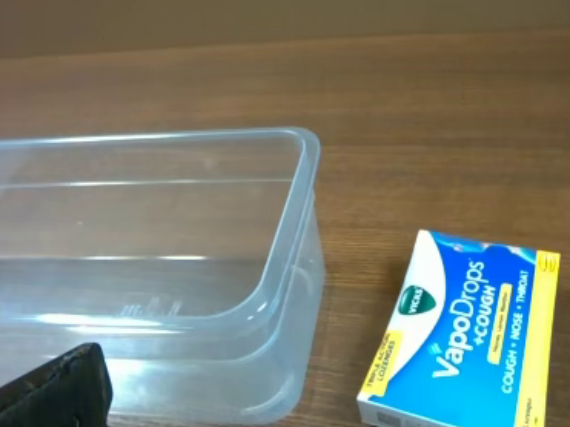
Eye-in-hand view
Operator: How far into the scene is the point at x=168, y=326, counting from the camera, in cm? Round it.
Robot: Around 21 centimeters.
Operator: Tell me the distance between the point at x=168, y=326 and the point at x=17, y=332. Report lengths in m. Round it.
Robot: Straight line: 0.07 meters.
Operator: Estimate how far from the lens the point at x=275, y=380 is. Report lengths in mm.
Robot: About 242 millimeters.
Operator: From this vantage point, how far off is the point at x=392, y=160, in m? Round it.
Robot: Roughly 0.40 meters from the viewpoint.
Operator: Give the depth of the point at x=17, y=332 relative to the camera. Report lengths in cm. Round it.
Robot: Its depth is about 23 centimeters.
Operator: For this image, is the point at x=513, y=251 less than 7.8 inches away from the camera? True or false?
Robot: False.
